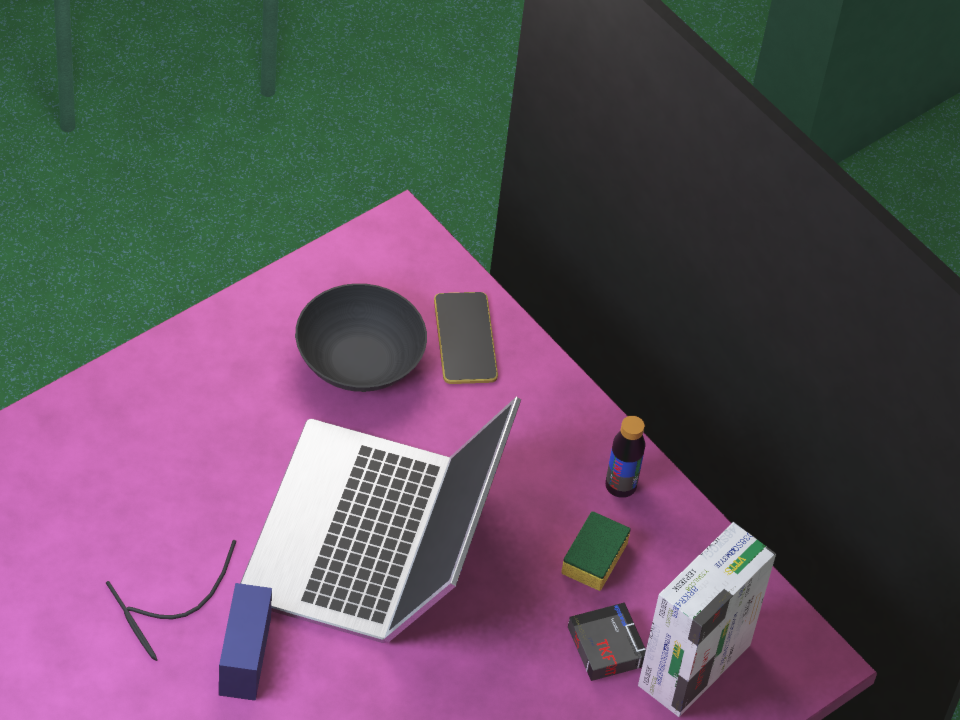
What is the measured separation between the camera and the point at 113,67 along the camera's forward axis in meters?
5.575

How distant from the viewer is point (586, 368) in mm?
4561

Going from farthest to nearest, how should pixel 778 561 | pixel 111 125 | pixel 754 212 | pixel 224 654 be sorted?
pixel 111 125 → pixel 778 561 → pixel 754 212 → pixel 224 654

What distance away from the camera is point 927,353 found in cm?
379.2

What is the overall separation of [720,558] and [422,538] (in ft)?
1.423

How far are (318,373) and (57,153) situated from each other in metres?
1.564

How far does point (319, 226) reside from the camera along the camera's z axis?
5.378m

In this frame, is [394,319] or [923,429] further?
[394,319]

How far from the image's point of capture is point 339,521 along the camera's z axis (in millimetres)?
3936

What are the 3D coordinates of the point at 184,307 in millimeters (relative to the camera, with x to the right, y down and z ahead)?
(-520, -92, 5241)

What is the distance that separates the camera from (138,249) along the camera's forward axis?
5.312 meters

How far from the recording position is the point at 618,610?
3.868m

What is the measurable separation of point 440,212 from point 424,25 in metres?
0.469

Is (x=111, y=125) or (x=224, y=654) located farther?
(x=111, y=125)

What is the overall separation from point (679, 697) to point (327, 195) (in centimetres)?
187.8

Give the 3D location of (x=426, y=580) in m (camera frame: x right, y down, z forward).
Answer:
(-0.068, 0.281, 3.793)

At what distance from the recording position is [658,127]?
159.91 inches
